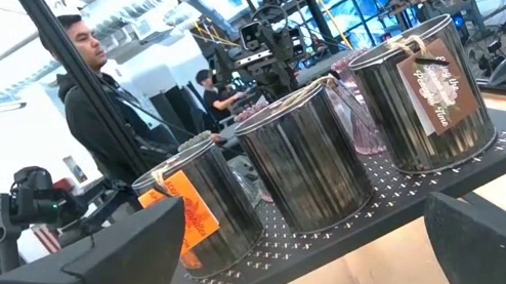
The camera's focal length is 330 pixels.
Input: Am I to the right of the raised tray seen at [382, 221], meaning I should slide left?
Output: no
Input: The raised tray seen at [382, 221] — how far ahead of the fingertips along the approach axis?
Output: about 8.6 centimeters
